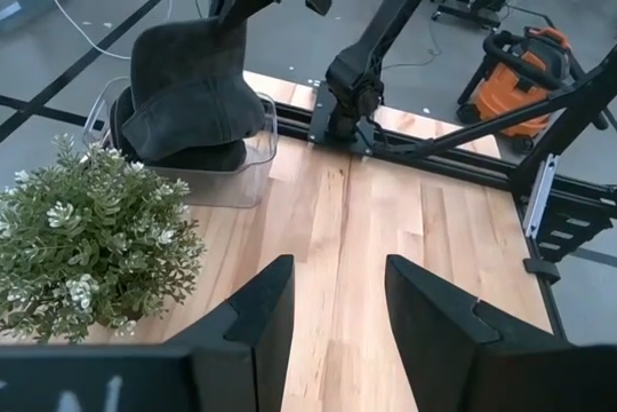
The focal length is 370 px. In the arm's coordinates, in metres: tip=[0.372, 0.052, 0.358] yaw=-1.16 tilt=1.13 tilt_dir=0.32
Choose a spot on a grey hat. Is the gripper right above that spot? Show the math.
Grey hat: at (199, 109)
Where the gripper would land: below the image
Error right in the image: about -0.121 m
Error up in the image: about 0.364 m
Image right, in the arm's axes = (cos(yaw), sin(yaw)) = (cos(-1.16), sin(-1.16)) = (0.399, -0.917)
Image up, in the arm's axes = (-sin(yaw), cos(yaw)) = (0.917, 0.399)
Move = error right * image right + error up * image up = -0.121 * (0.399, -0.917) + 0.364 * (0.917, 0.399) = (0.286, 0.256) m
Target = tip + move = (0.372, 0.052) + (0.286, 0.256) = (0.658, 0.308) m
Distance to move = sqrt(0.286^2 + 0.256^2) = 0.384 m
Lined up (within 0.02 m)? 0.384 >= 0.02, so no
